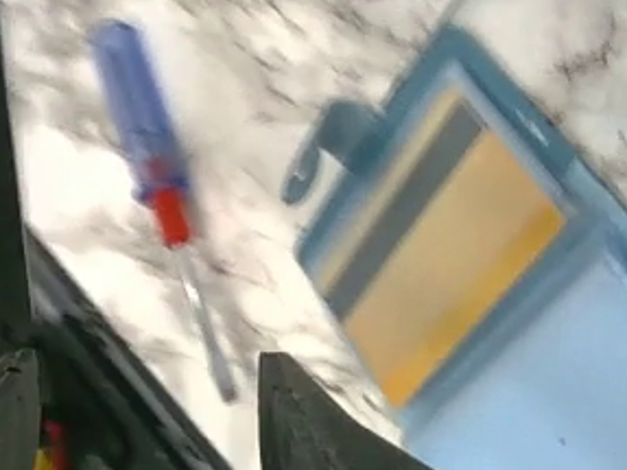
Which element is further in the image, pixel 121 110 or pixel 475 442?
pixel 121 110

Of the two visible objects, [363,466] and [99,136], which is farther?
[99,136]

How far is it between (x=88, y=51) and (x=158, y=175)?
119mm

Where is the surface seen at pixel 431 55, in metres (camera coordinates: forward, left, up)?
(0.265, -0.034, 0.053)

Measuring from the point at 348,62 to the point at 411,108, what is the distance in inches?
1.61

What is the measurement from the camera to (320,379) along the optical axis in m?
0.320

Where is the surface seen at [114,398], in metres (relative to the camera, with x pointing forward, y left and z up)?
(0.447, 0.106, -0.088)

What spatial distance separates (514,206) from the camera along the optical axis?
0.788ft

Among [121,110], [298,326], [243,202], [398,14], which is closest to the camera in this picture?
[398,14]

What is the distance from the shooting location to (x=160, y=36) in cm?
39.2

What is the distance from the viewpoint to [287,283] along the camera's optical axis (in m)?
0.330

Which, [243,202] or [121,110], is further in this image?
[121,110]

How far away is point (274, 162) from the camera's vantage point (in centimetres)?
33.3

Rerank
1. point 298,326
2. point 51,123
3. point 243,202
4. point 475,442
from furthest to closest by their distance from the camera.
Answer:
point 51,123, point 243,202, point 298,326, point 475,442

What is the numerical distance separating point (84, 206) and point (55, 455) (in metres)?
0.151

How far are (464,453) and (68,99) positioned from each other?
1.035ft

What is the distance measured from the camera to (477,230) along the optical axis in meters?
0.249

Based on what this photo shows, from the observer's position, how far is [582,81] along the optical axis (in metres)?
0.234

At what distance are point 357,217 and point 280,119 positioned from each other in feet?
0.204

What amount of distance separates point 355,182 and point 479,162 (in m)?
0.051

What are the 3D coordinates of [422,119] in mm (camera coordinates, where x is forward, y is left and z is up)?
(264, -32, 34)

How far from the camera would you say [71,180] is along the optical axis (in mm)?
476

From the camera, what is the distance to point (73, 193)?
0.475 metres
